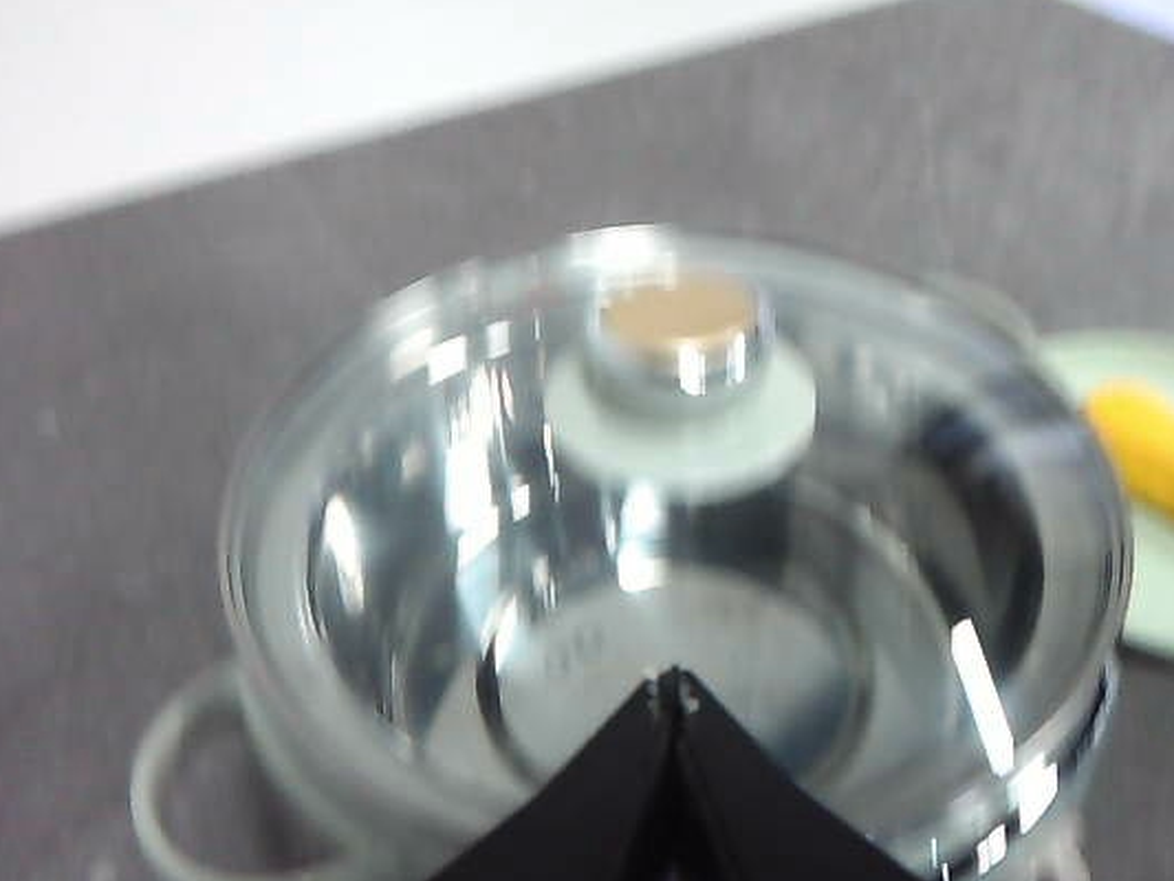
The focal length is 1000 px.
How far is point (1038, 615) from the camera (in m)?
0.269
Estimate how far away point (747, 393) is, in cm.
23.9
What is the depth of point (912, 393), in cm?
33.7
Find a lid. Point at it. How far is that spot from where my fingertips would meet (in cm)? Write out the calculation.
Where the fingertips would meet: at (670, 705), depth ≈ 13.3 cm
Lid: at (617, 457), depth ≈ 24.2 cm
Ahead = object depth − fingertip depth = 24.2 − 13.3 = 10.9 cm
Right of the fingertips ≈ -1.3 cm
Down from the fingertips ≈ -3.8 cm
Straight-line distance = √(ahead² + right² + down²) = √(10.9² + (-1.3)² + (-3.8)²) = 11.6 cm
